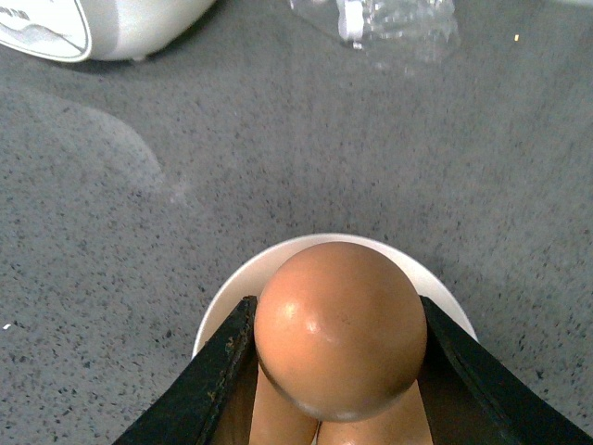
- the white bowl @ (219, 308) depth: 0.163 m
- the brown egg @ (340, 324) depth: 0.075 m
- the brown egg @ (340, 324) breadth: 0.038 m
- line length the brown egg @ (340, 324) to the white bowl @ (219, 308): 0.100 m
